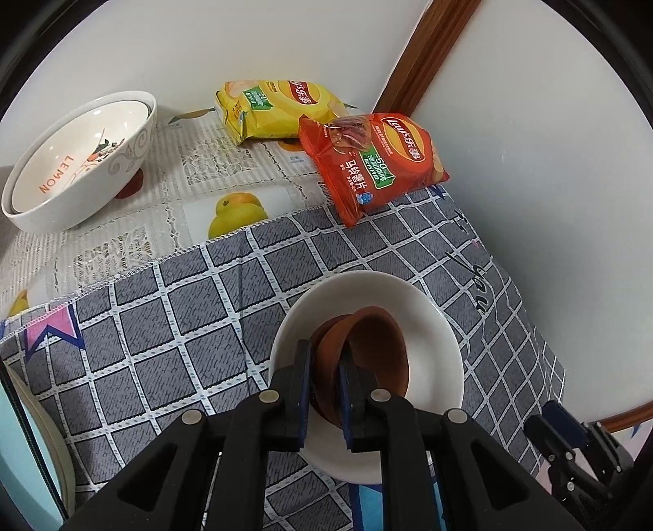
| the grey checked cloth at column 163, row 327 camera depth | 0.149 m |
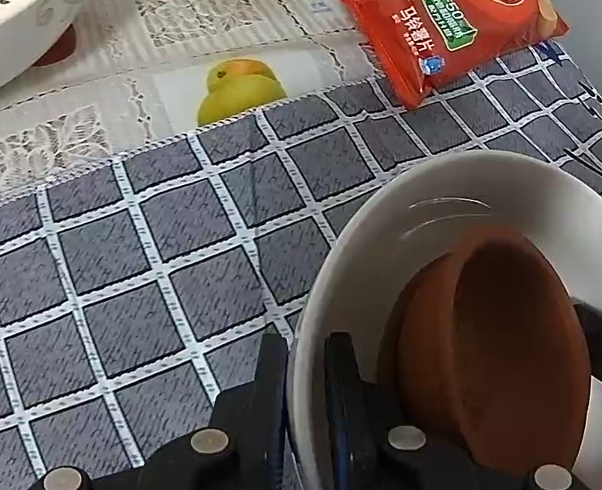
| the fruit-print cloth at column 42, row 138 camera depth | 0.222 m |
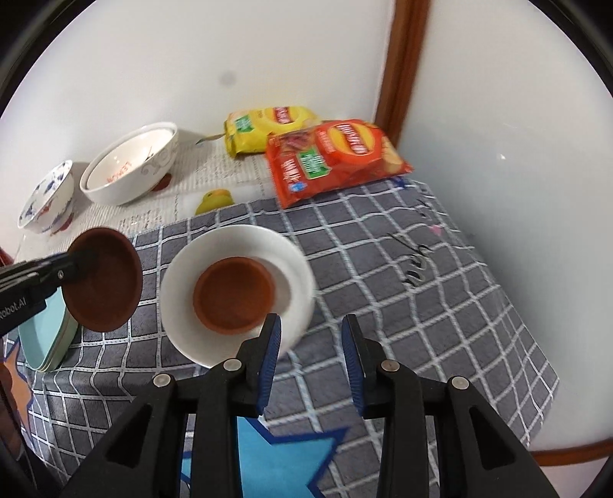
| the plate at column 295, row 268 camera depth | 0.190 m |
